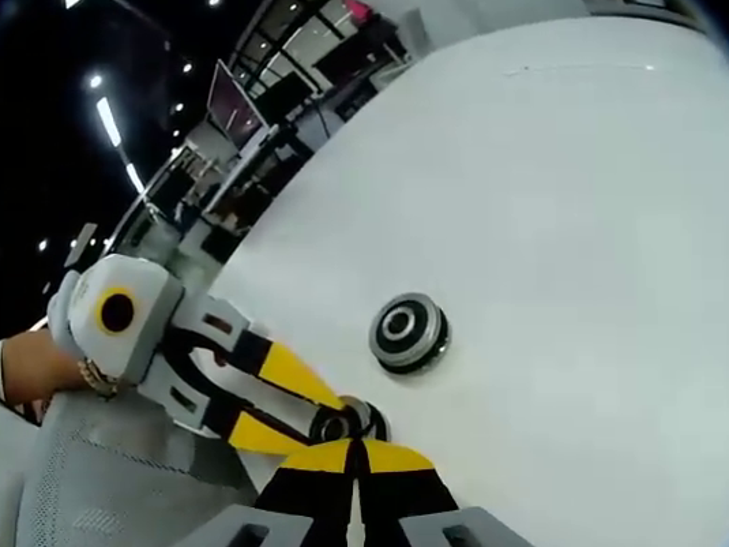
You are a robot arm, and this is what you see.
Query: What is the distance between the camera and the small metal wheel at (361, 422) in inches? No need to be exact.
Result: Approx. 5 inches
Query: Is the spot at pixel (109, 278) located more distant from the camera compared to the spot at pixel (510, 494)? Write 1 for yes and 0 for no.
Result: 1
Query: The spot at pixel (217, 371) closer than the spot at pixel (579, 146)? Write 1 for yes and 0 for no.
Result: 0
